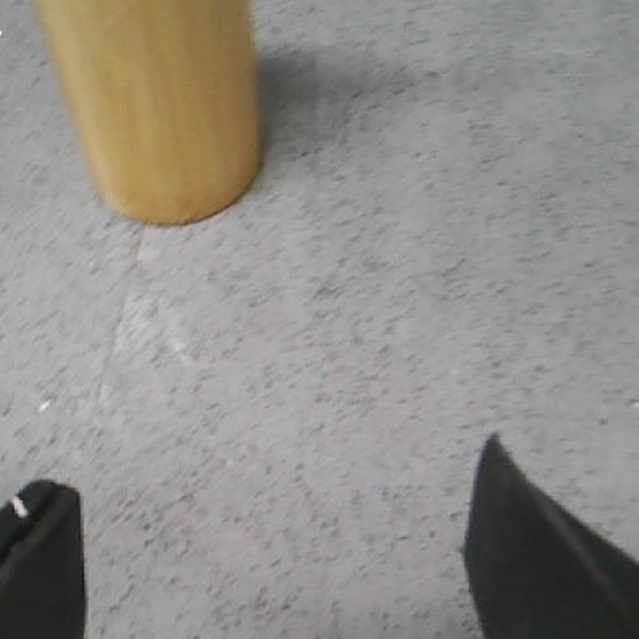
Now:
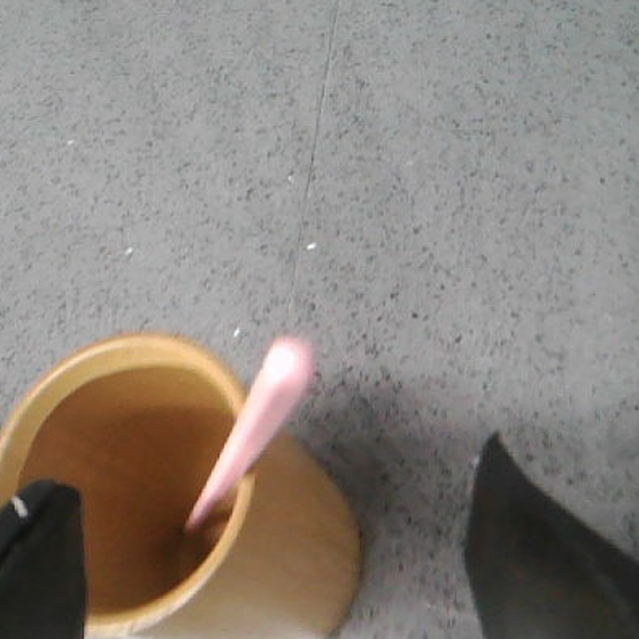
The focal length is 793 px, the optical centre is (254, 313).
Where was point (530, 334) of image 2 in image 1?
[399, 23]
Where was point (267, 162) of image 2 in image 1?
out of view
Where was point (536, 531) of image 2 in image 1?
on the gripper
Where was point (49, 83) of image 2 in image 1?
out of view
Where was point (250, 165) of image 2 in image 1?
out of view
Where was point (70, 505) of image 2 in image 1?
on the gripper
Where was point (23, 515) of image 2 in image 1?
on the gripper
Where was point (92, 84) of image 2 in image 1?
out of view
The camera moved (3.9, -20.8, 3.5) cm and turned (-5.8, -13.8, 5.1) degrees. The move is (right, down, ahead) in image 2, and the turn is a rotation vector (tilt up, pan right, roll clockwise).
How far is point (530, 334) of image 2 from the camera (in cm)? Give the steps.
In image 1: (399, 23)
Lens distortion: small
With the camera's turn undone = (399, 23) rotated by (5.8, 13.8, -5.1) degrees = (587, -121)
Shift in y = -121 − 334 = -455 px
Pixels from centre = -121 − 313 = -434 px
Depth = (focal length × move down − pixels from centre × move ahead) / shift = (793 × (-20.8) − (-434) × 3.5) / (-455) = (-16494.4 − (-1519)) / (-455) = -14975.4 / (-455) = 32.9 cm
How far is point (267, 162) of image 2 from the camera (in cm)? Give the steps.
In image 1: out of view, so can't triangulate
Depth ≈ 42.1 cm
